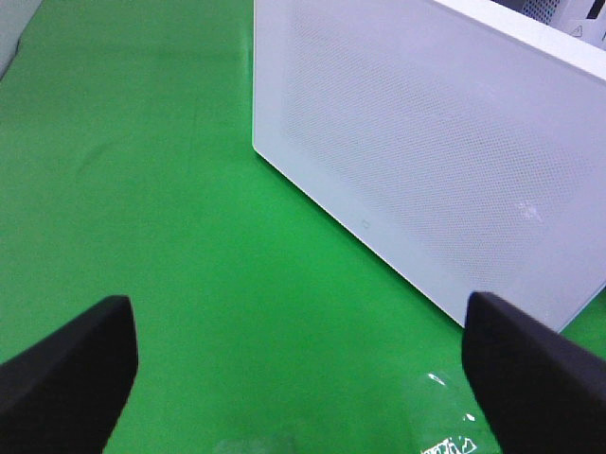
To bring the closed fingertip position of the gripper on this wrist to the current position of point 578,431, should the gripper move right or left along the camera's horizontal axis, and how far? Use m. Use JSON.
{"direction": "right", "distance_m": 0.045}

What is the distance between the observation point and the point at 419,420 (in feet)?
1.172

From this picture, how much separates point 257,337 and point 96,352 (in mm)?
311

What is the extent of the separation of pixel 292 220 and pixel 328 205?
0.043 meters

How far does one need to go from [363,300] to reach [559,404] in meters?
0.350

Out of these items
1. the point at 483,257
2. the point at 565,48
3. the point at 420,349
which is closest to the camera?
the point at 565,48

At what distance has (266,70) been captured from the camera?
0.446m

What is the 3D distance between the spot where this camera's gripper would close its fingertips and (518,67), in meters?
0.208

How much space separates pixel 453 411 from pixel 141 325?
26.2 centimetres

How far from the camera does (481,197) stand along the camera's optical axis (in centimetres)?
31.7

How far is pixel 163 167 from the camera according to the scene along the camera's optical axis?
53.7 cm

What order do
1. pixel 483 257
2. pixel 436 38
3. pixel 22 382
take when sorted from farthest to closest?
pixel 483 257 → pixel 436 38 → pixel 22 382

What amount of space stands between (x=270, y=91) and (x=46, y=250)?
264 mm

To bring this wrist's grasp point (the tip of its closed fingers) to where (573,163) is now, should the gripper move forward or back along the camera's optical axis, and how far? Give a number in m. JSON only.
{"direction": "forward", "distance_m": 0.136}

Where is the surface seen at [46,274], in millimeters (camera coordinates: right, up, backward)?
(-233, -63, -433)

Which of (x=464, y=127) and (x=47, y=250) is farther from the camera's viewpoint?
(x=47, y=250)

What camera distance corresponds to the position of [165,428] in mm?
345

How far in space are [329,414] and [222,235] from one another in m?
0.202

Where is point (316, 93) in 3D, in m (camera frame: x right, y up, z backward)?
(0.013, 0.097, -0.402)

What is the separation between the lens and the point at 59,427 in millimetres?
85

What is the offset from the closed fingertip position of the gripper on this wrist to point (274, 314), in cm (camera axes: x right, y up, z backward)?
(-2.4, -6.4, -29.4)

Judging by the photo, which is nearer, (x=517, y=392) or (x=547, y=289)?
(x=517, y=392)

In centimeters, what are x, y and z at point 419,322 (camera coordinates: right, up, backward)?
(10.5, -10.3, -41.6)

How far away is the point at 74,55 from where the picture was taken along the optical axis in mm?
694

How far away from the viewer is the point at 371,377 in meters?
0.379

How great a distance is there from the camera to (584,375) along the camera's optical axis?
8.0 centimetres

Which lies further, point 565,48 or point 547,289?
point 547,289
